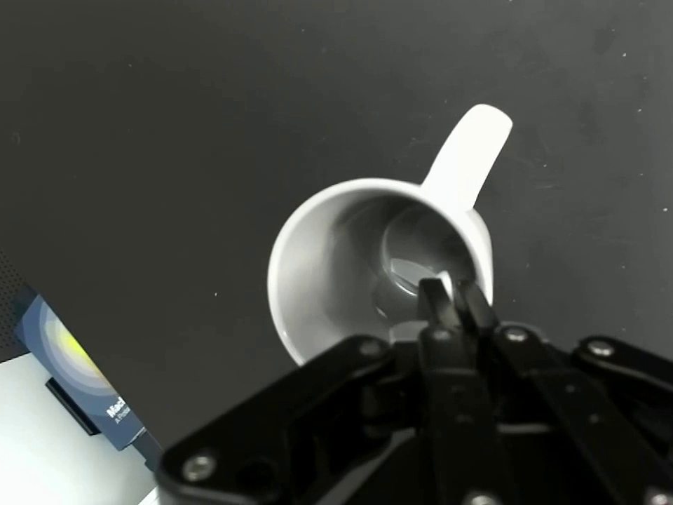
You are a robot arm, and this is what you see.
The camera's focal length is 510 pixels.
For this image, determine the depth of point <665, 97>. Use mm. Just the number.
258
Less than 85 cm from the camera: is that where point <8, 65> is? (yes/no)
yes
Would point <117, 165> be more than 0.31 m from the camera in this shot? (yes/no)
yes
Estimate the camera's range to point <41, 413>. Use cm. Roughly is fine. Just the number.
81
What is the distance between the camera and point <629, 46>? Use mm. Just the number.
260
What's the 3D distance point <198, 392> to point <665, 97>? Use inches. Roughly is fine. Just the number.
14
